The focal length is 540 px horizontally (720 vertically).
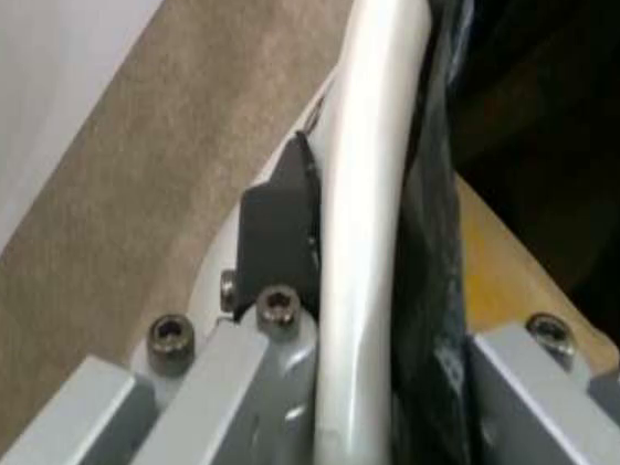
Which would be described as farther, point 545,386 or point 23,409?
point 23,409

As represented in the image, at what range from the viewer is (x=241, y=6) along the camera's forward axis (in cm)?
77.4

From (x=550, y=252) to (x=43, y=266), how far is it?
470 mm

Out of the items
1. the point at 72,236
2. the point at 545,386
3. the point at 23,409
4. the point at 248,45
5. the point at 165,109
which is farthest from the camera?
the point at 248,45

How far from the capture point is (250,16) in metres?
0.77

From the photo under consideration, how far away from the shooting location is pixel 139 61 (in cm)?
66.0

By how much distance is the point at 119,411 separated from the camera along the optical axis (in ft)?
0.27

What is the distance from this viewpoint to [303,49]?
31.48 inches

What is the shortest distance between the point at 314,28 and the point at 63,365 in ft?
1.70

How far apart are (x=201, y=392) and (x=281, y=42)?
2.424 ft

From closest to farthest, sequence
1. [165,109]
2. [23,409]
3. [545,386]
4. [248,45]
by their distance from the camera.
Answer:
[545,386]
[23,409]
[165,109]
[248,45]

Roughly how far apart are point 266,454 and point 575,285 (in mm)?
190

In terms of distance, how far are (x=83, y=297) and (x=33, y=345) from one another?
0.188 feet

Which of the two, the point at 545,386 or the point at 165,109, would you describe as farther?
the point at 165,109

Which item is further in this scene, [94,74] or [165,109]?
[165,109]

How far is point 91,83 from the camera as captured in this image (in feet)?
1.81

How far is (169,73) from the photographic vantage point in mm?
678

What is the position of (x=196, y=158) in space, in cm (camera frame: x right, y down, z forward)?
(-14.0, -6.8, 65.5)

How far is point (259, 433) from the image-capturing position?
0.301ft

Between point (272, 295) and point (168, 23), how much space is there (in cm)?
66.4

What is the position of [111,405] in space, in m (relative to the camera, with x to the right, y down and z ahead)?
(-0.030, 0.019, 0.081)

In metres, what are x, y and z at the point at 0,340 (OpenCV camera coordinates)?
(-0.287, 0.076, 0.490)

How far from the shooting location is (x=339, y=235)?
0.320 feet
